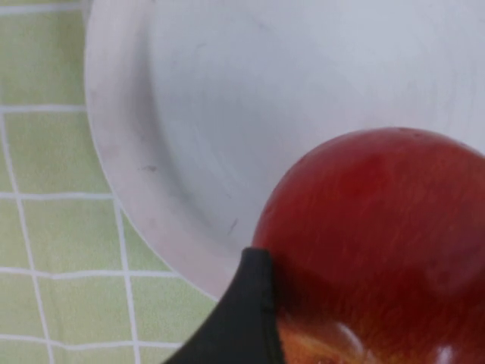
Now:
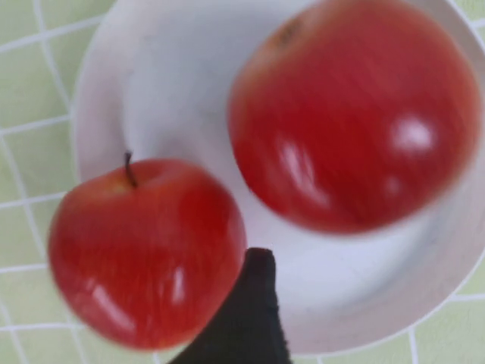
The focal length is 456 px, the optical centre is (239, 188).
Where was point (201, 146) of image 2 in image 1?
[241, 73]
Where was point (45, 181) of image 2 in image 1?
[29, 89]
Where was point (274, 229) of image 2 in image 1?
hidden
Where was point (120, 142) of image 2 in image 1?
[141, 52]
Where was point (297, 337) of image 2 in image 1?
hidden
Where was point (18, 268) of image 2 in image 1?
out of view
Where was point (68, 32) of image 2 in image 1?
out of view
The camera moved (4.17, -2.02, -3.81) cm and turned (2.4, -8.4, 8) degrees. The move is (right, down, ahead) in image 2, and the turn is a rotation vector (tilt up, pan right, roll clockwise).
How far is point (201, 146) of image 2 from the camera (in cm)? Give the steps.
Same point in image 1: (241, 73)
Lens distortion: small
With the camera's turn undone = (241, 73) rotated by (-2.4, 8.4, -8) degrees = (293, 88)
Disparity in x = 293 - 201 = 92 px
Pixels from centre = 293 - 239 = 54 px
Depth = (focal length * move right - pixels from centre * move ahead) / disparity = (456 * 4.17 - 54 * (-3.81)) / 92 = (1901.52 - (-205.74)) / 92 = 2107.26 / 92 = 22.9 cm
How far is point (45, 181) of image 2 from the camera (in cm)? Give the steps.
Same point in image 1: (29, 89)
Lens distortion: small
With the camera's turn undone = (29, 89) rotated by (-2.4, 8.4, -8) degrees = (97, 137)
Disparity in x = 97 - 45 = 52 px
Pixels from centre = 97 - 239 = -142 px
Depth = (focal length * move right - pixels from centre * move ahead) / disparity = (456 * 4.17 - (-142) * (-3.81)) / 52 = (1901.52 - 541.02) / 52 = 1360.5 / 52 = 26.2 cm
